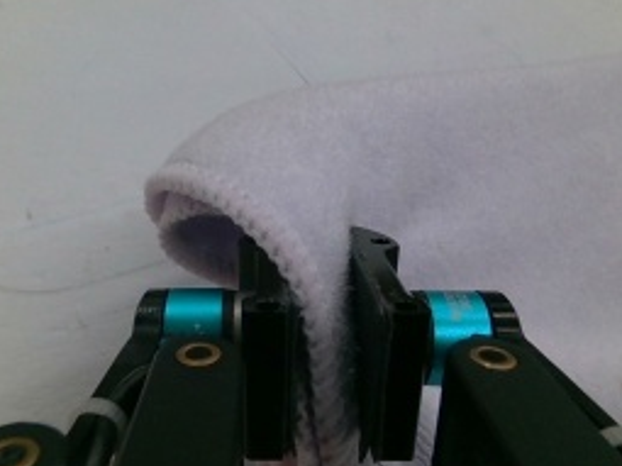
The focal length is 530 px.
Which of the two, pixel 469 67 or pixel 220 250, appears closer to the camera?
pixel 220 250

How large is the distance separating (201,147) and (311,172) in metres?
0.027

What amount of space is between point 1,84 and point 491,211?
0.175m

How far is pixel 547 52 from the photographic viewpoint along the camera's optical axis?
12.20 inches

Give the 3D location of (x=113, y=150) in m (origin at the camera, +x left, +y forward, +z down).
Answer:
(0.066, 0.173, -0.028)

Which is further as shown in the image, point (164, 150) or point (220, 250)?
point (164, 150)

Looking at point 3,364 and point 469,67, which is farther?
point 469,67

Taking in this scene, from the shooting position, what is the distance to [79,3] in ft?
0.718

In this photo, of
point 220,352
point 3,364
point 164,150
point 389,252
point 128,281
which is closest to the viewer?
point 220,352

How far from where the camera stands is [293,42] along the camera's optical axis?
0.245 metres

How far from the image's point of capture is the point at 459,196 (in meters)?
0.180

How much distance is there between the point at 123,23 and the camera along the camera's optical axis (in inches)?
8.60

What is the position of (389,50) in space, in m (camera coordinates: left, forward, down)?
(-0.037, 0.264, -0.089)

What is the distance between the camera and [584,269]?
0.186 metres

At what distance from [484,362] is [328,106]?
9.9 centimetres

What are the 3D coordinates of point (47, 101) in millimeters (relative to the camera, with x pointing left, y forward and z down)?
(92, 178, -46)

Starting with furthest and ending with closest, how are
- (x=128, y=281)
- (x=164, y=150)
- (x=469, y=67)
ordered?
(x=469, y=67), (x=164, y=150), (x=128, y=281)

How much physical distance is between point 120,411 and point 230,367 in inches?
0.60

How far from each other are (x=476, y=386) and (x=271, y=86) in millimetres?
176

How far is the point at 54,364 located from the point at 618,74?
0.267 m

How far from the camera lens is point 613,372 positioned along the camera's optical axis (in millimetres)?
166

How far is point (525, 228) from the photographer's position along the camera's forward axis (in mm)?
187

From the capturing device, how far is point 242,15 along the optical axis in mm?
247
